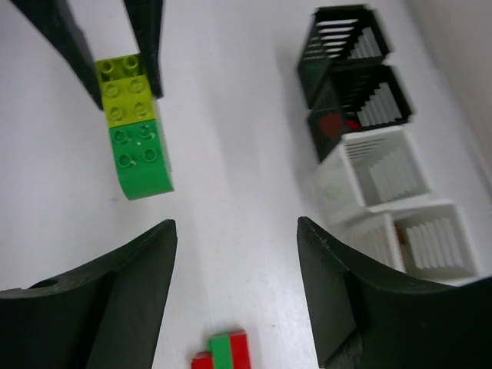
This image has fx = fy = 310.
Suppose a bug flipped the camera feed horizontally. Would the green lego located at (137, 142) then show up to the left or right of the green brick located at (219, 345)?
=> Right
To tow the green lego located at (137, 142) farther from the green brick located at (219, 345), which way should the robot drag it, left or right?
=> Left
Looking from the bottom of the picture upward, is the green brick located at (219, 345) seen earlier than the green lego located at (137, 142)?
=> Yes
